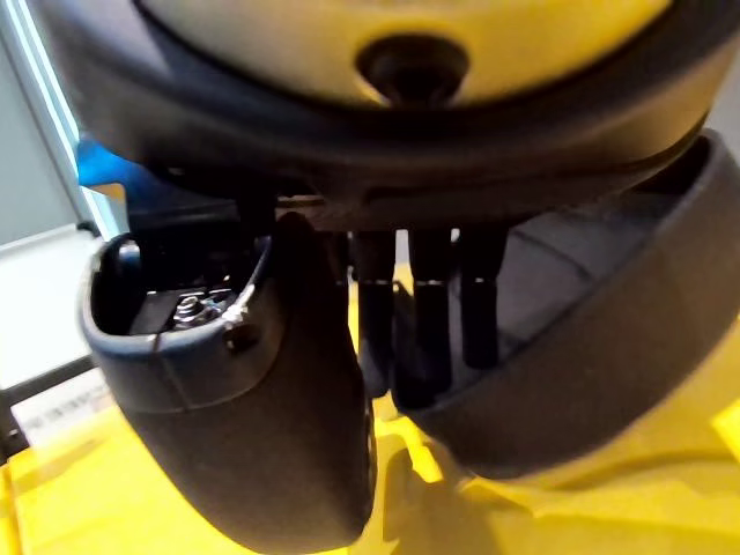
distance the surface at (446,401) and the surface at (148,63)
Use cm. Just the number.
10.5
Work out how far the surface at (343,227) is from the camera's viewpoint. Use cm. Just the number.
7.2
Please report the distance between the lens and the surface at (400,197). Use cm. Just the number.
6.3
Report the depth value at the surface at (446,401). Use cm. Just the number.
10.8
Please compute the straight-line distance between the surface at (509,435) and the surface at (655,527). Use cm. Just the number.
5.8
